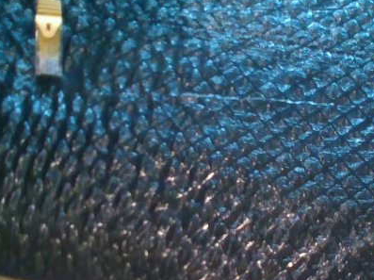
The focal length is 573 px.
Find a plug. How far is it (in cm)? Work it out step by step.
Position in the image: (47, 38)
Edge pixels: (35, 29), (61, 29)
Apparent size = 61 - 35 = 26 px
Actual size ≈ 1.2 cm
Depth = focal length · actual size / apparent size = 573 · 1.2 / 26 = 26.4 cm
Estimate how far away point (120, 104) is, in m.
0.268
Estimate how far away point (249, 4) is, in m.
0.300
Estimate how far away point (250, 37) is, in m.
0.292
